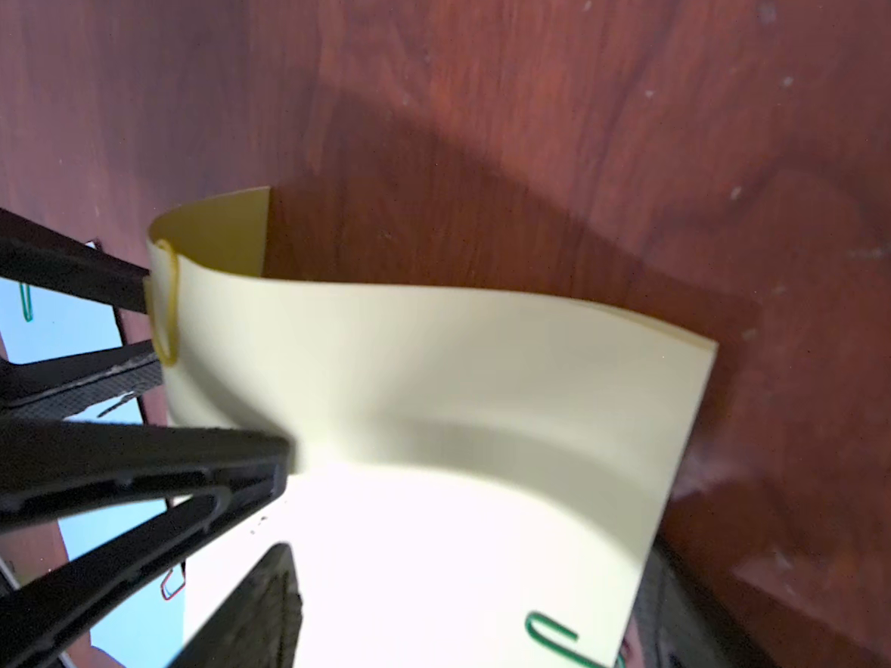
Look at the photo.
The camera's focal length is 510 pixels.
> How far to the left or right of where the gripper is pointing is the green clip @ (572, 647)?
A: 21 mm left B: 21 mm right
B
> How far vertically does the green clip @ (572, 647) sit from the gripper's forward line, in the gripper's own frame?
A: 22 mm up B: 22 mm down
B
